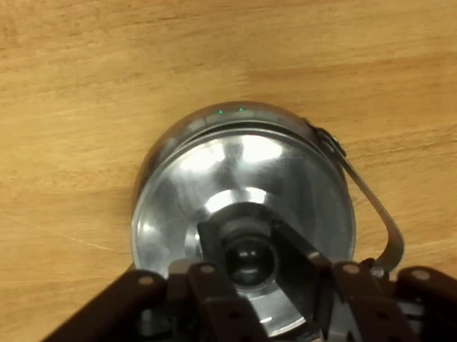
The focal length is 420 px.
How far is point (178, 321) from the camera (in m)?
0.119
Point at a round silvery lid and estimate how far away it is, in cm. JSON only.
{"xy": [246, 162], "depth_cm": 16.8}
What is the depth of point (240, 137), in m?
0.166
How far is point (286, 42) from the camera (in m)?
0.248
